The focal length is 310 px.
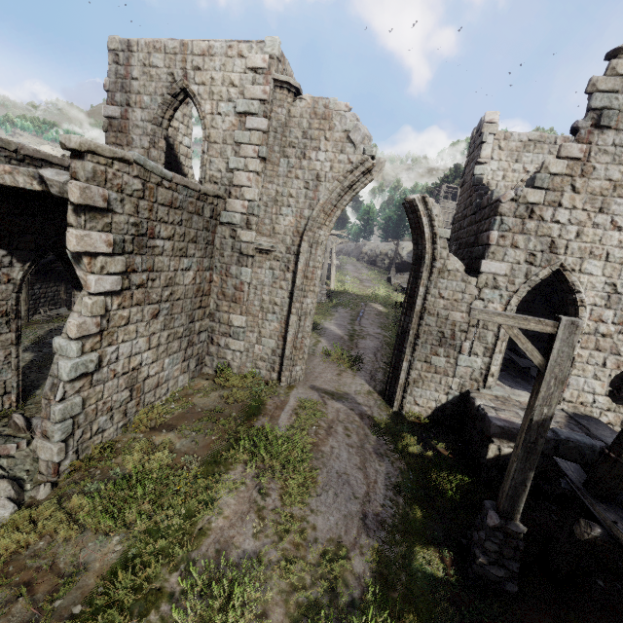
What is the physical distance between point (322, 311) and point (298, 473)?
1324cm

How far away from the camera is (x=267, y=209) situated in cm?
1018

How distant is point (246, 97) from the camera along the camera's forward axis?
9.52 m

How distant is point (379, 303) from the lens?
80.0 ft

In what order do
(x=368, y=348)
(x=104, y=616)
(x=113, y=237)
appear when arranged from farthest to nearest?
(x=368, y=348), (x=113, y=237), (x=104, y=616)

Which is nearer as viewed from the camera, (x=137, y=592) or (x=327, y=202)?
(x=137, y=592)

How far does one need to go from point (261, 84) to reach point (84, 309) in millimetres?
8134

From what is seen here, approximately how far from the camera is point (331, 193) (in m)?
9.71

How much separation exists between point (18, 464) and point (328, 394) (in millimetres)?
7859

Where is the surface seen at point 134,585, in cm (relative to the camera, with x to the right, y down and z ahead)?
(-269, 418, 475)

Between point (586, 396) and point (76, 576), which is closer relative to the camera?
point (76, 576)

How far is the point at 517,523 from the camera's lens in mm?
5305

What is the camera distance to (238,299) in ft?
34.7

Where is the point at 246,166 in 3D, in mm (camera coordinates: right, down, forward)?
(-2038, -4550, 9805)

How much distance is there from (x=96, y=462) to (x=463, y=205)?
14882 mm

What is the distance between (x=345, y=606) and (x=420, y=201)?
369 inches

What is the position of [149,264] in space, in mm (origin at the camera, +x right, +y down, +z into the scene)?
(-3994, -1163, 7676)

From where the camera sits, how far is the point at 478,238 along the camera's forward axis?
10.2 m

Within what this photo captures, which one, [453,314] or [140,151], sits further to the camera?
[140,151]

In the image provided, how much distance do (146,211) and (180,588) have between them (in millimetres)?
7248

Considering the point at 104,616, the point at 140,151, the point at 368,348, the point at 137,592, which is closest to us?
the point at 104,616

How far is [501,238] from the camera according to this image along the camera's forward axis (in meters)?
9.05

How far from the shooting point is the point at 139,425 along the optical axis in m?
8.09
